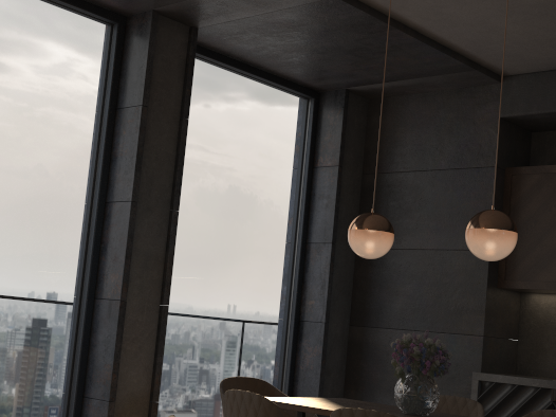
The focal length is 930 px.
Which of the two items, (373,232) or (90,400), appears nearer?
(373,232)

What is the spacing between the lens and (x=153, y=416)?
577cm

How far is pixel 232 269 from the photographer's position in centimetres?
670

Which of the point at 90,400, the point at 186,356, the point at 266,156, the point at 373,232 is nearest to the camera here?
the point at 373,232

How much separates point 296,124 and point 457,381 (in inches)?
90.3

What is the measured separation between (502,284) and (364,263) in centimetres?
116

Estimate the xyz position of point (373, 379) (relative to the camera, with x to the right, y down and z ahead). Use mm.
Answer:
(722, 1289, 6994)

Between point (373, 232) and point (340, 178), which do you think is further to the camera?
point (340, 178)

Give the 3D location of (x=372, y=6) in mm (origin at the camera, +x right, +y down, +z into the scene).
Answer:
(561, -1190, 5549)

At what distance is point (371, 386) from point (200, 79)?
2602mm

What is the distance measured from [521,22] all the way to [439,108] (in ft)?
4.90

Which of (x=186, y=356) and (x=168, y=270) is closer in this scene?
(x=168, y=270)

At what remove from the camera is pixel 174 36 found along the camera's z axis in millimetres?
6007

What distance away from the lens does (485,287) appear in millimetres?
6469

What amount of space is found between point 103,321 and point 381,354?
2.29 meters

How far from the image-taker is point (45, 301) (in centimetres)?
558

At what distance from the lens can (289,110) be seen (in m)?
7.18

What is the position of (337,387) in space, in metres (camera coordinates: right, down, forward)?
(0.46, 1.38, 7.12)

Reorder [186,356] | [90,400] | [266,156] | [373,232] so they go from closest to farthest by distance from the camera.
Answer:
[373,232] → [90,400] → [186,356] → [266,156]

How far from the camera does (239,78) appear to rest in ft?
22.3

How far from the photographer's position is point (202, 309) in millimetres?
6484

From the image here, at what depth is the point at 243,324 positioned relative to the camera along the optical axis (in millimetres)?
6771

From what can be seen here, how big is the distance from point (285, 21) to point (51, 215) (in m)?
1.86
